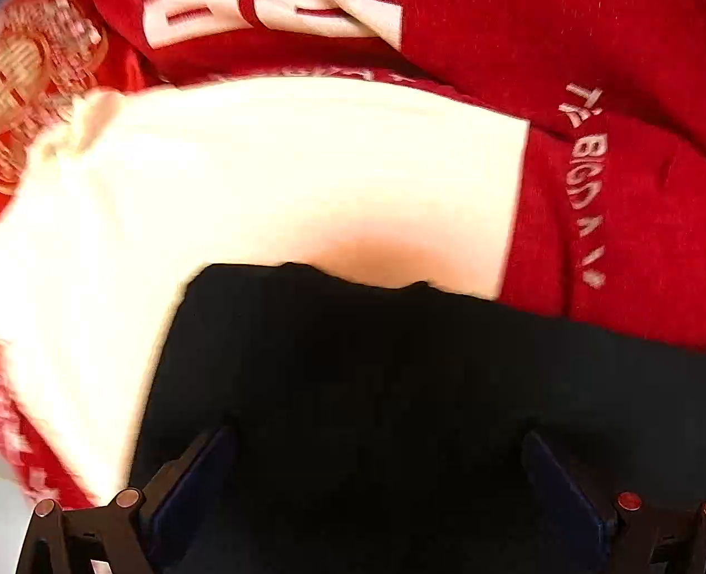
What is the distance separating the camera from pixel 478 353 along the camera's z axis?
115 mm

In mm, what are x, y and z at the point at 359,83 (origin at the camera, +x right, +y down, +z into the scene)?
(3, -177, 260)

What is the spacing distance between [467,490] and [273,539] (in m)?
0.068

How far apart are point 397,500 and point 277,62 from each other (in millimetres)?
415

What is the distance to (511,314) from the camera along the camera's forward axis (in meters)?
0.121

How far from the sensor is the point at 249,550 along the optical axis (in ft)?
0.287

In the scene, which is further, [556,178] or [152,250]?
[556,178]

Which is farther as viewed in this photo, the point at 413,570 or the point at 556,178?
the point at 556,178

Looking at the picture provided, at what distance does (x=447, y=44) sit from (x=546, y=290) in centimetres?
23.8

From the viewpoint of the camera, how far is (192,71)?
354 mm

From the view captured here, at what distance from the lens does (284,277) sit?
13.5cm

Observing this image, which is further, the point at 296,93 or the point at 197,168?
the point at 296,93

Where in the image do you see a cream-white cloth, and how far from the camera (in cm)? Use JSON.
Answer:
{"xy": [263, 181], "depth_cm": 20.2}

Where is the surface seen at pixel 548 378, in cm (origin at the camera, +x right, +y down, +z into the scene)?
(7.1, 3.2, 10.7)

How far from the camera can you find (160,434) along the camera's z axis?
109 mm

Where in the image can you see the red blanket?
[624,58]

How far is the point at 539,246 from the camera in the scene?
179mm

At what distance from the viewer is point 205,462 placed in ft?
0.272

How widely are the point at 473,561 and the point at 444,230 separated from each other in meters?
0.155
